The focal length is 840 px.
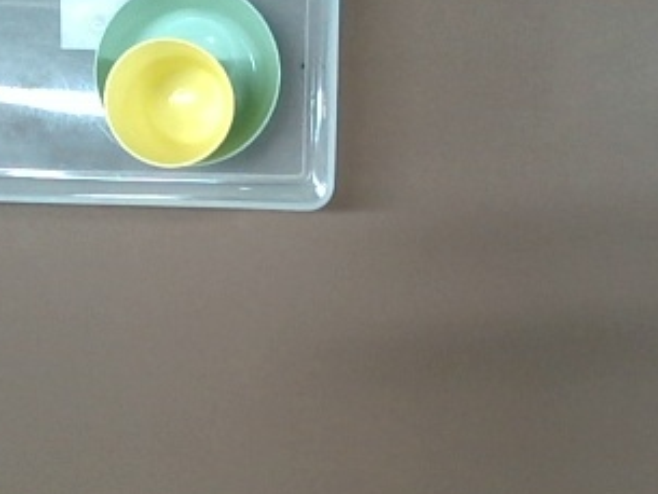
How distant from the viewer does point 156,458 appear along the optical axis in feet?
2.007

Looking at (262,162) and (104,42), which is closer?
(104,42)

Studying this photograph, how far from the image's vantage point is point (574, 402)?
620 mm

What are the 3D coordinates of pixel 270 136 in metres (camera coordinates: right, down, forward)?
(-0.041, -0.077, 0.591)

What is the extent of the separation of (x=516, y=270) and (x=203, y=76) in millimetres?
262

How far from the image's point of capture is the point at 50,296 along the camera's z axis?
596mm

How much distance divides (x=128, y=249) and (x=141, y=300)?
0.038 meters

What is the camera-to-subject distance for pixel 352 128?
592 millimetres

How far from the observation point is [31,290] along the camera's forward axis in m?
0.594

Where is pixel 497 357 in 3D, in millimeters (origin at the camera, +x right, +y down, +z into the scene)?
(123, 81, 614)

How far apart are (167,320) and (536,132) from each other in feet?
0.971

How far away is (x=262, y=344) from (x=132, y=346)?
93 millimetres

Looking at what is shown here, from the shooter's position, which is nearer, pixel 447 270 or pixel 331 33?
pixel 331 33

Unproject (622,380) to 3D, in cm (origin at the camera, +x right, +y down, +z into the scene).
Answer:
(21.7, 9.9, 62.0)

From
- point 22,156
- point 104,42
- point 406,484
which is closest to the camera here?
point 104,42

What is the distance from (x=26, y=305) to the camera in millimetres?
596

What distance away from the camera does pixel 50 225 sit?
0.590 meters

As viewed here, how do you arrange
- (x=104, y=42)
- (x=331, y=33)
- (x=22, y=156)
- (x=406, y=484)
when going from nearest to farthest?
(x=331, y=33), (x=104, y=42), (x=22, y=156), (x=406, y=484)

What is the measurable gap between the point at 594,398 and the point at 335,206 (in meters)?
0.240

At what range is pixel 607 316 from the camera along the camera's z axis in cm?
61.4

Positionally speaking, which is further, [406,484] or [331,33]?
[406,484]

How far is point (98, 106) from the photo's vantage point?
1.912ft

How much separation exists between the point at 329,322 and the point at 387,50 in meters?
0.197
